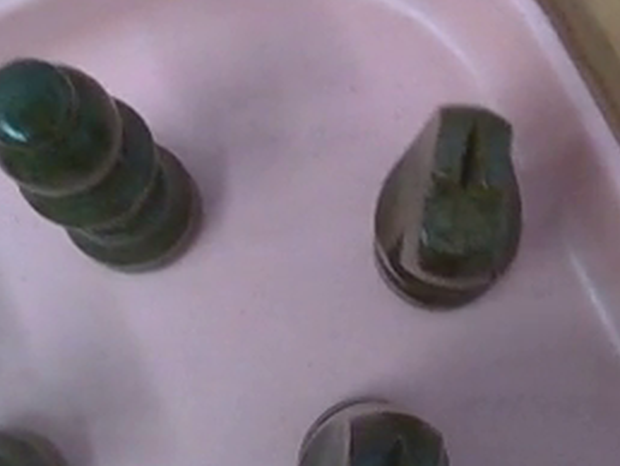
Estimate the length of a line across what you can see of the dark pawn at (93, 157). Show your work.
Real size: about 1.4 cm
Edge pixels: (33, 209), (139, 118)
Apparent size = sqrt((139 - 33)^2 + (209 - 118)^2) = 140 px
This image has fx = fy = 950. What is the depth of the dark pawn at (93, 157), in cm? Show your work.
Depth = focal length * real size / apparent size = 950 * 1.4 / 140 = 9.5 cm
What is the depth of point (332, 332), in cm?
11.9
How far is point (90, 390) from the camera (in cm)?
11.8
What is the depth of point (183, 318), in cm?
12.0
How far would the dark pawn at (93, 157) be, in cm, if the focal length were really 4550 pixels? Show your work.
Depth = focal length * real size / apparent size = 4550 * 1.4 / 140 = 45.5 cm
